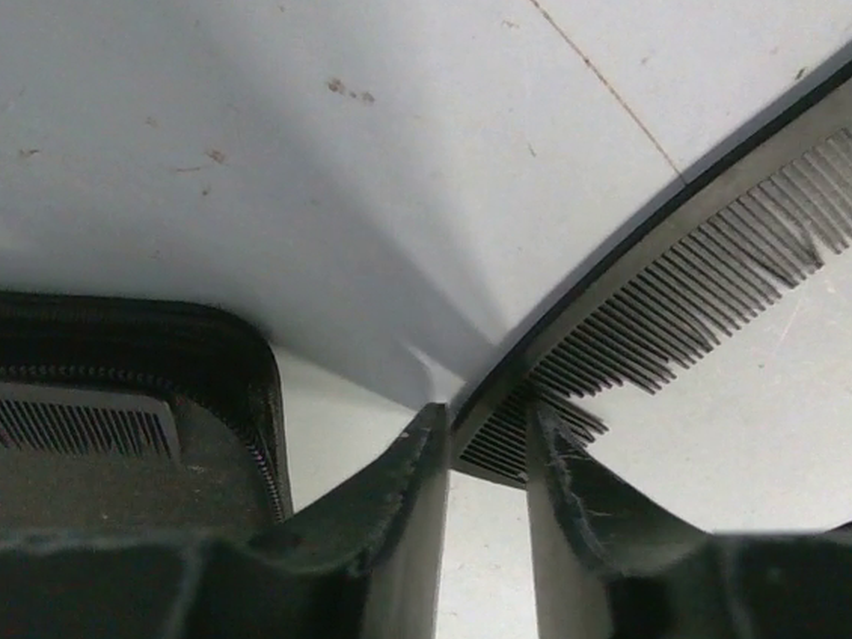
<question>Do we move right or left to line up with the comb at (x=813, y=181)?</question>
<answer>right</answer>
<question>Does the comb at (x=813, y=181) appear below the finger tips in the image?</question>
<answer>no</answer>
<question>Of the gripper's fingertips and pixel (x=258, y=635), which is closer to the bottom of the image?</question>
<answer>pixel (x=258, y=635)</answer>
